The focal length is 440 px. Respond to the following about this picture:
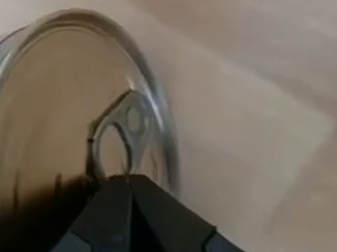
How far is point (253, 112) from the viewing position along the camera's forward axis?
13.9 cm

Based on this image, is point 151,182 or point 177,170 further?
point 177,170

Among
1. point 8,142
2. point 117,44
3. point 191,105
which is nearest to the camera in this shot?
point 8,142

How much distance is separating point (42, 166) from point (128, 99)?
38 mm

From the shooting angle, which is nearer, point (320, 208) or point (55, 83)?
point (55, 83)

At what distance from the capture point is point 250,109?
14.0 centimetres

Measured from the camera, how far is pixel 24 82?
3.59 inches

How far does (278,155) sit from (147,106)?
0.042m

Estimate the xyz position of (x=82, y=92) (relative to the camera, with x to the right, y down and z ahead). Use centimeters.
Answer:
(-2.2, -0.8, 10.8)

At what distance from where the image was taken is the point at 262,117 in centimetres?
13.9

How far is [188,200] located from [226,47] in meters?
0.051

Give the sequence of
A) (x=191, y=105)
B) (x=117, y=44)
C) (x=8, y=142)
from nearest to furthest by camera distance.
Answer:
(x=8, y=142)
(x=117, y=44)
(x=191, y=105)

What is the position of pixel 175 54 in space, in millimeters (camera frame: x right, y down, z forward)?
(2, -24, 146)

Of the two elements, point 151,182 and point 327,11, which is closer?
point 151,182

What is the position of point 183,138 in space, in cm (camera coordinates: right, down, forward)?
(0.4, 0.4, 14.7)

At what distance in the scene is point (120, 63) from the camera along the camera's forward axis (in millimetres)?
123

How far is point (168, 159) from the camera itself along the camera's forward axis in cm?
14.2

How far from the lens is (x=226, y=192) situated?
5.65 inches

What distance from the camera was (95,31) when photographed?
114mm

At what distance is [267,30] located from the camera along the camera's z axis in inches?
5.38

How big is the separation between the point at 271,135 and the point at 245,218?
2.7cm

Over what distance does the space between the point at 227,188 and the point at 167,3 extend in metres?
0.063

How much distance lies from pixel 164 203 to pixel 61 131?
1.24 inches
